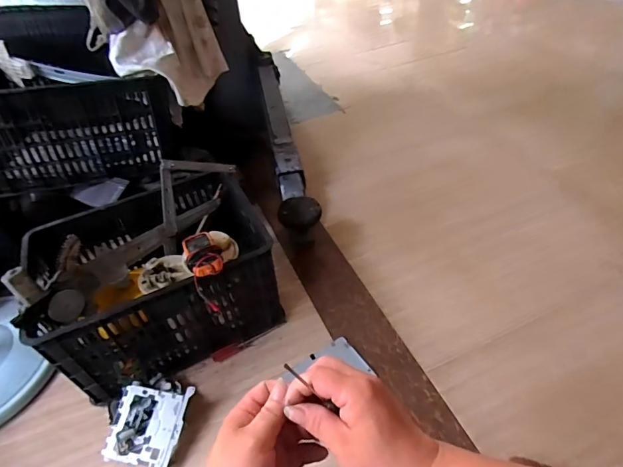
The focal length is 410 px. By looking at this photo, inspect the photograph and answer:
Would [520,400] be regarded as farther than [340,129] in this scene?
No

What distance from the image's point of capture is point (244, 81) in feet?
5.954

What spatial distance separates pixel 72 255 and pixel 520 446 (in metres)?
1.001

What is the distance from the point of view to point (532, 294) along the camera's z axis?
110.8 cm

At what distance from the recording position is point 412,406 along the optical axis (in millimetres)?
879

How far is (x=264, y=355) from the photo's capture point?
39.09 inches

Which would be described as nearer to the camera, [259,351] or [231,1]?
[259,351]

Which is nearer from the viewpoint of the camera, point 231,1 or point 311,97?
point 231,1

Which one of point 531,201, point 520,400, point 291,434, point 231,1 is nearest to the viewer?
point 291,434

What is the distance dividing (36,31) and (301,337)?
108.8 cm

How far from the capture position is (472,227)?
51.34 inches

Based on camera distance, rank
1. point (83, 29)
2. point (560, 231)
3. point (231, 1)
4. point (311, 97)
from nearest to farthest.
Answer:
1. point (83, 29)
2. point (560, 231)
3. point (231, 1)
4. point (311, 97)

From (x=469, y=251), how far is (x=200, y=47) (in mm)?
1028

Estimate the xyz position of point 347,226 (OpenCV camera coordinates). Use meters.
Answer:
(0.111, -0.022, 1.266)

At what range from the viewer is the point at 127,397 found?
0.862 m

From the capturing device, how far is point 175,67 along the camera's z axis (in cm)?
112.4

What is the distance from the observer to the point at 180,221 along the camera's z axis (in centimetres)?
105.8

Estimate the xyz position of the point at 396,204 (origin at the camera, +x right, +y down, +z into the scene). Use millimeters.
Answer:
(298, -101, 1414)

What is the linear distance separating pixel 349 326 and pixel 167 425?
0.470 meters

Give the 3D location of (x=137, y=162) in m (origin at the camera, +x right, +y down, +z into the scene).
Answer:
(-0.511, -0.208, 1.193)

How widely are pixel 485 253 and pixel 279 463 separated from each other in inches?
39.12

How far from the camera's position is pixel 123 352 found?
34.15 inches

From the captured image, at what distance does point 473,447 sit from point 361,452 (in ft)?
2.119
